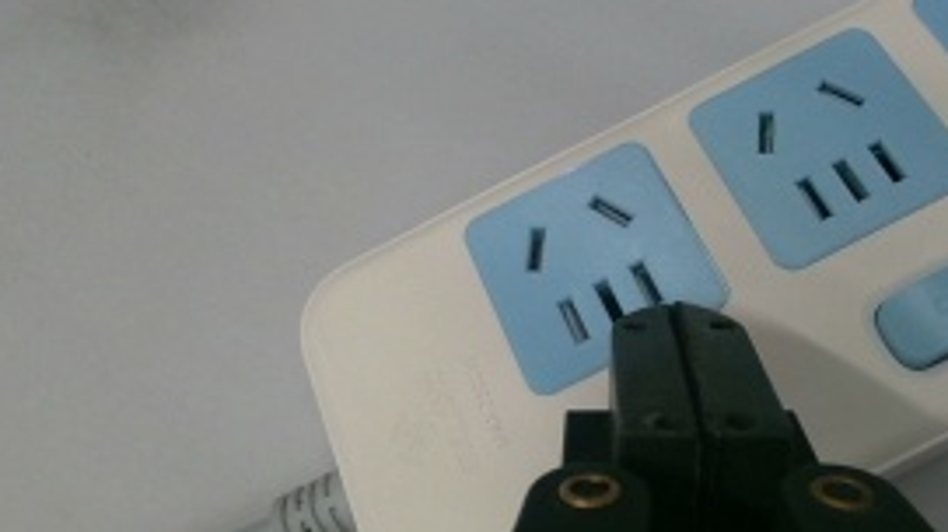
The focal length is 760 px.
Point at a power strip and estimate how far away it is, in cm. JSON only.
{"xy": [834, 225], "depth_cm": 11.5}
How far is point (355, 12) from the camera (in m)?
0.189
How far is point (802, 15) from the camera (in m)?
0.163
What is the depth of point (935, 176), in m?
0.115
